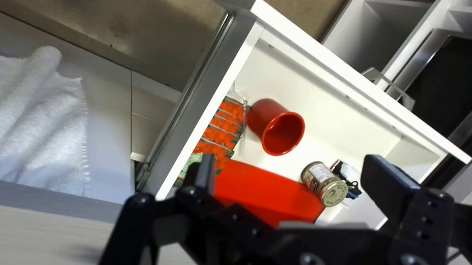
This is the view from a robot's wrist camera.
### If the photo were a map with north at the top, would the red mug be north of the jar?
Yes

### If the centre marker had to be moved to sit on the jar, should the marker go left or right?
Right

